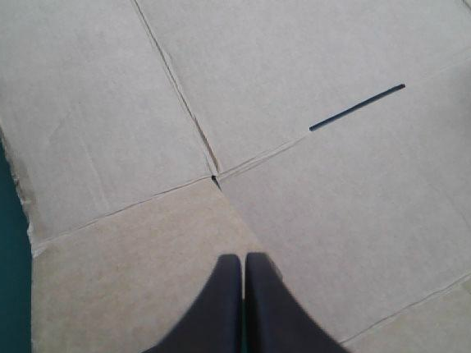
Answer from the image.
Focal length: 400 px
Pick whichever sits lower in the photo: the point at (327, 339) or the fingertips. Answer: the point at (327, 339)
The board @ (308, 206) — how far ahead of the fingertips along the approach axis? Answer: approximately 9.5 centimetres
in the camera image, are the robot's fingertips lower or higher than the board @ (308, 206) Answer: lower
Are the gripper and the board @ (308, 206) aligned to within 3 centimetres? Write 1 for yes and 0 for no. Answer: 0
